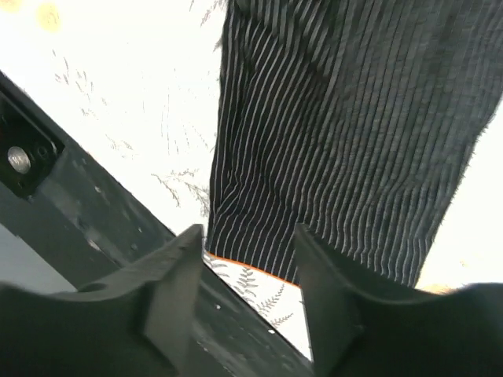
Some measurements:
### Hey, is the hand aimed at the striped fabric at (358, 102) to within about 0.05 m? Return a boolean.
false

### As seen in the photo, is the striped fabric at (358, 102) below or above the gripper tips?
above

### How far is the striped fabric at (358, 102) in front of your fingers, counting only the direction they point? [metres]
~0.083 m

